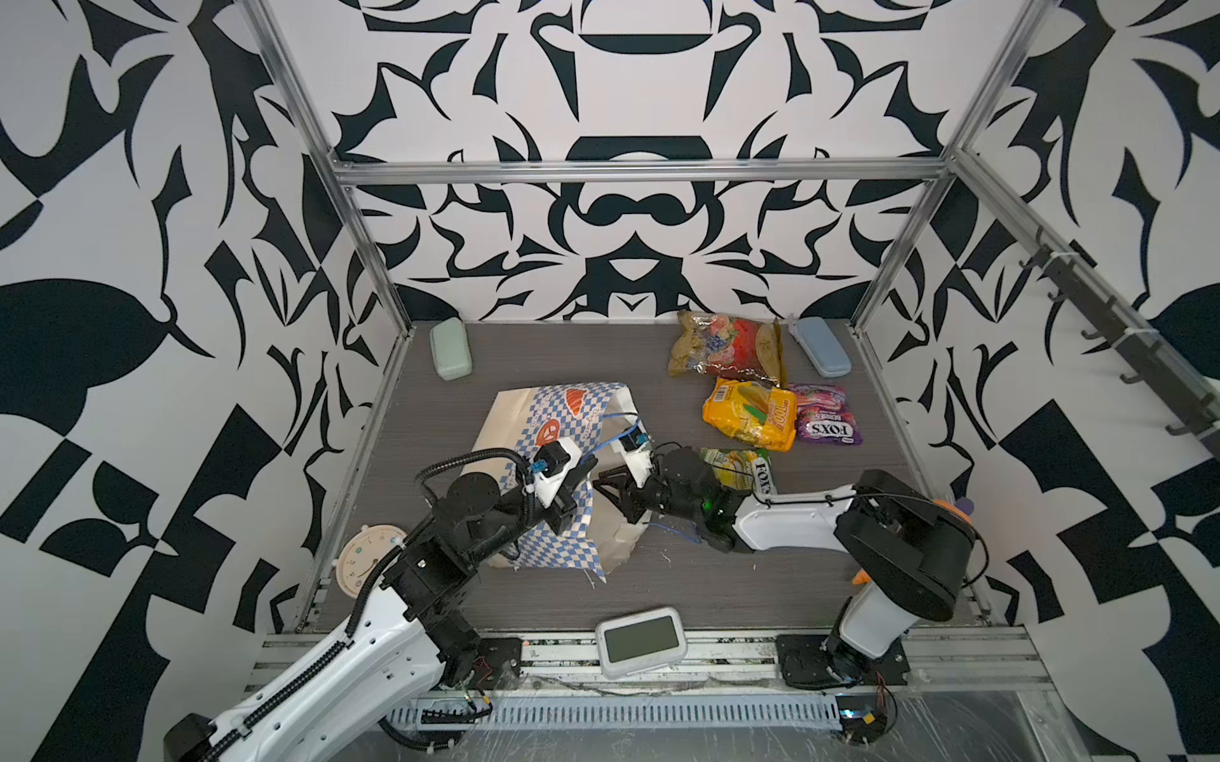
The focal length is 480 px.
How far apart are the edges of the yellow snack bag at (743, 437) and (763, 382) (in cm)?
13.6
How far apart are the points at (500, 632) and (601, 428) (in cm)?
39.3
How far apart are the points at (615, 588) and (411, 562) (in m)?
0.401
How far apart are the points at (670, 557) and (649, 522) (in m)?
0.097
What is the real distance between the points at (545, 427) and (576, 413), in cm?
7.1
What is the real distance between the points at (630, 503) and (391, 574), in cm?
34.6
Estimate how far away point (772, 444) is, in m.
0.983
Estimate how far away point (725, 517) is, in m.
0.666
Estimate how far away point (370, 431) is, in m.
1.096
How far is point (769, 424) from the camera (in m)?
0.979
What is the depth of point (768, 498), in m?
0.632
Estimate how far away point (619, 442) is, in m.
0.758
